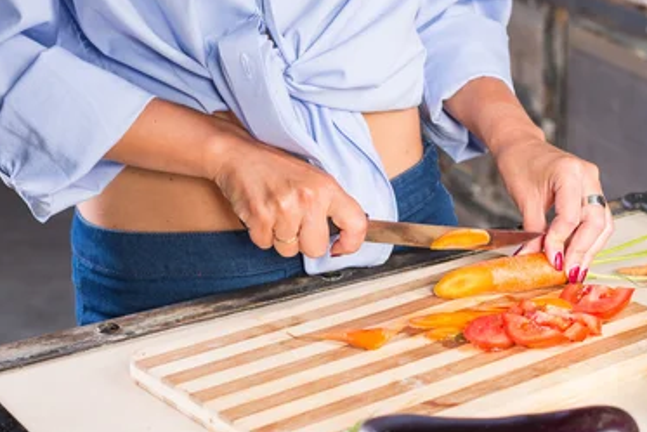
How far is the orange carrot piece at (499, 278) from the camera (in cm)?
135.0
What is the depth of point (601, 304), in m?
1.29
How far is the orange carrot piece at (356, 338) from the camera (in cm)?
122.0
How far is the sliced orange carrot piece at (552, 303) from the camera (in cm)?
128.0
